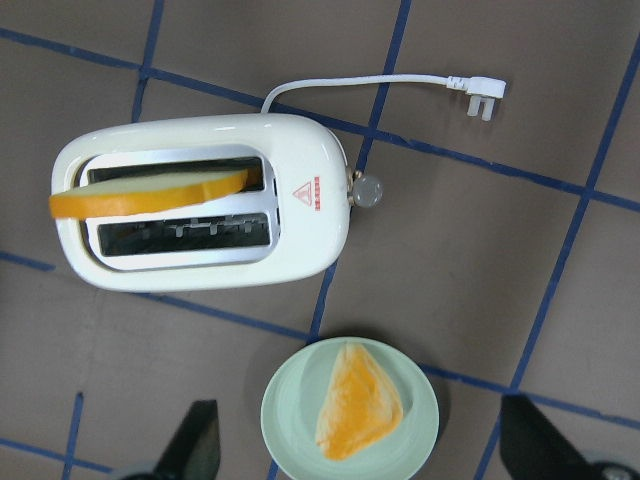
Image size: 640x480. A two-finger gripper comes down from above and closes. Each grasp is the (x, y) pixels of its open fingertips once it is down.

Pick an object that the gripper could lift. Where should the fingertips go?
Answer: [[451, 103], [463, 66]]

